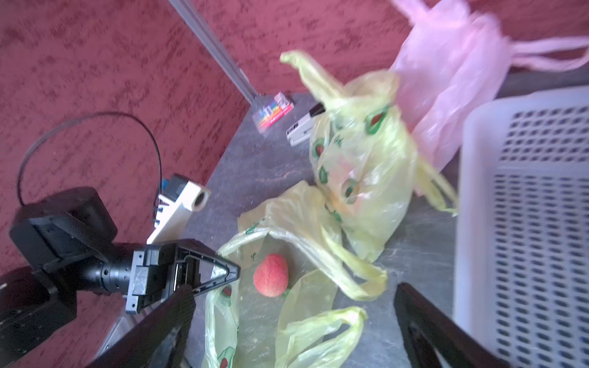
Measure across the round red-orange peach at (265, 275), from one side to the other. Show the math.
Actual size ≈ 6.3 cm
Edges: (253, 275), (288, 275)
Size in pixels = 288 - 253 = 35 px
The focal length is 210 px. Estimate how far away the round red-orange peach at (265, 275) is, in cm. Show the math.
Distance from the camera = focal length · actual size / size in pixels = 210 · 6.3 / 35 = 37.8 cm
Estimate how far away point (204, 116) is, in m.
0.707
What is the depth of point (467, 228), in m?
0.225
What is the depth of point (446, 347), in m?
0.064
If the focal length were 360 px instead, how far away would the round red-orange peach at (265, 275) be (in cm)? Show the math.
Distance from the camera = focal length · actual size / size in pixels = 360 · 6.3 / 35 = 64.8 cm
